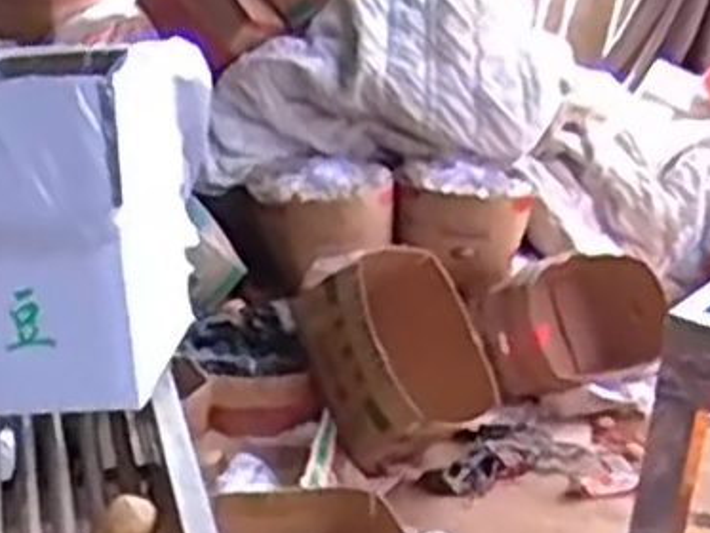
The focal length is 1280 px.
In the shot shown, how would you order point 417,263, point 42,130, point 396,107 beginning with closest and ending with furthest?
point 42,130 < point 417,263 < point 396,107

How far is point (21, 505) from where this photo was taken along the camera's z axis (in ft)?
3.68

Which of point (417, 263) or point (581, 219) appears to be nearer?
point (417, 263)

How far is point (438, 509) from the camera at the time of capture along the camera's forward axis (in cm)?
261.3

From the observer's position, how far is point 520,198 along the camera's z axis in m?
2.78

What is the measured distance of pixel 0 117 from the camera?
0.99 meters

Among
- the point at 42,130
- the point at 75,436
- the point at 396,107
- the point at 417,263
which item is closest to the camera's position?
the point at 42,130

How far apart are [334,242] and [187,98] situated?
1.61 m

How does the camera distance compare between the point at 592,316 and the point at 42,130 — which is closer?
the point at 42,130

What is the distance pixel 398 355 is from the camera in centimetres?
257.3

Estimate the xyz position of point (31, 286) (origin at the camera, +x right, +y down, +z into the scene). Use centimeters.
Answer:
(-26.8, 1.6, 104.7)

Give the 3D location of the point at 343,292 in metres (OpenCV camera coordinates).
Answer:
(-0.023, 0.051, 2.538)

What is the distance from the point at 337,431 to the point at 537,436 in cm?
41.6

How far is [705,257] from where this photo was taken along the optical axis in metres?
2.73

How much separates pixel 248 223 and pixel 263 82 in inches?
12.91

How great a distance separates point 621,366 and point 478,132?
57.8 cm

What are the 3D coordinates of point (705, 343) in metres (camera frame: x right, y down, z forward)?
(0.348, 0.077, 1.285)

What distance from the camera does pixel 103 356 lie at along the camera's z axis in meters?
1.06

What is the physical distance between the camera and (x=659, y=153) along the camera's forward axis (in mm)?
2771

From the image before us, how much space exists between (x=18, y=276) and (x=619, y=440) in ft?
5.93

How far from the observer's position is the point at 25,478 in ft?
3.73

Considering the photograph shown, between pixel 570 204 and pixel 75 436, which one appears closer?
pixel 75 436

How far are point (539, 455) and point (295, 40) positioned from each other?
105.9 centimetres
